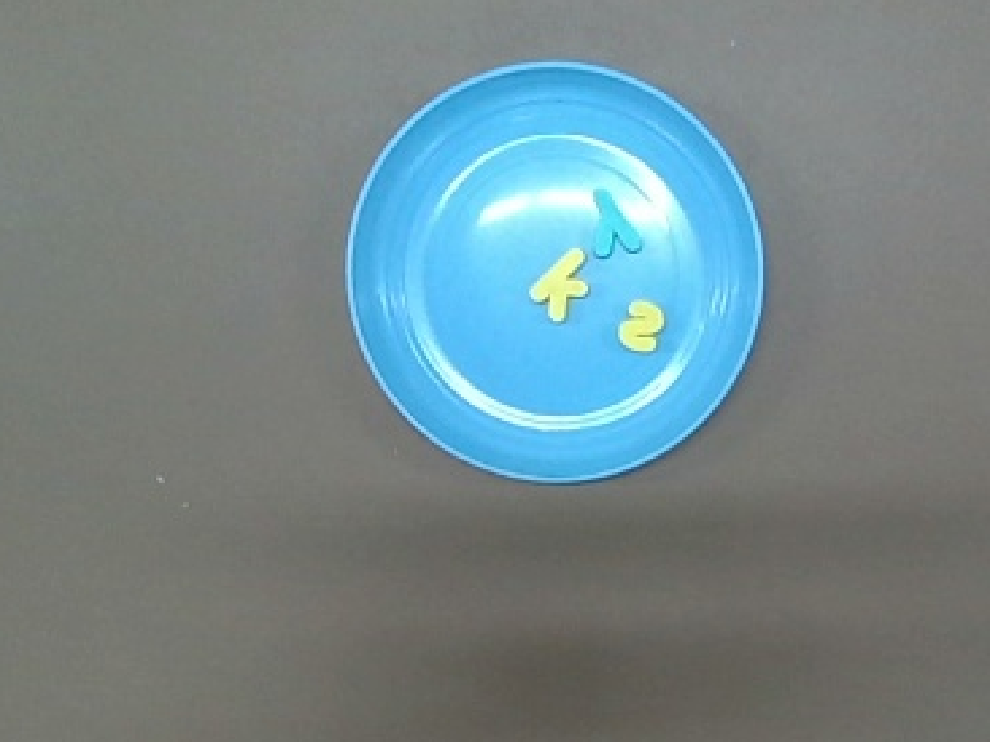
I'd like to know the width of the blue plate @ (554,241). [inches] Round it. 8 in
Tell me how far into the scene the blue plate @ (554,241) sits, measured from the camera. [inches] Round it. 20 in
